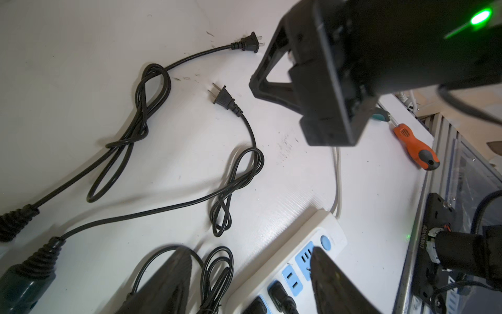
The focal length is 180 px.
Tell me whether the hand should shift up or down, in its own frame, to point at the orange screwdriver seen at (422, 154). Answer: Down
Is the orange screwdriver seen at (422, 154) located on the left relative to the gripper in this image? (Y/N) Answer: N
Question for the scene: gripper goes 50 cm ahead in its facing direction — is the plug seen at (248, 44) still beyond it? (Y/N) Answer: N
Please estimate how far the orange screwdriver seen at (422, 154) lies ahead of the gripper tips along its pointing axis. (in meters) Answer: 0.254 m
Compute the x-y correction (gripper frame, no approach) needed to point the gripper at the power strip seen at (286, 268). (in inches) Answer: Right: 1.8 in, down: 5.1 in
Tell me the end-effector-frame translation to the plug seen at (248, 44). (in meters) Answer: Left: 0.002 m, up: 0.112 m, forward: 0.274 m
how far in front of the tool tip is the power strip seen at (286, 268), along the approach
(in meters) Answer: 0.075 m
